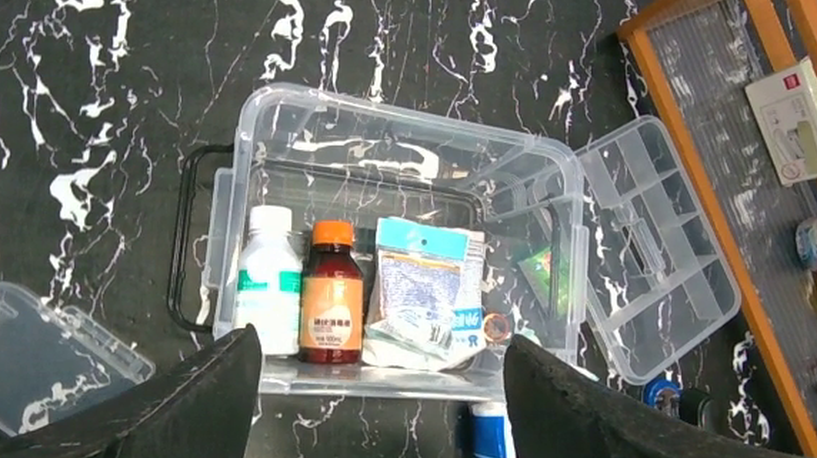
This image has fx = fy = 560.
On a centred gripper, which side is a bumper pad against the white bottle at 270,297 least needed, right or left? right
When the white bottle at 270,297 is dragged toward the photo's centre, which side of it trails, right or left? left
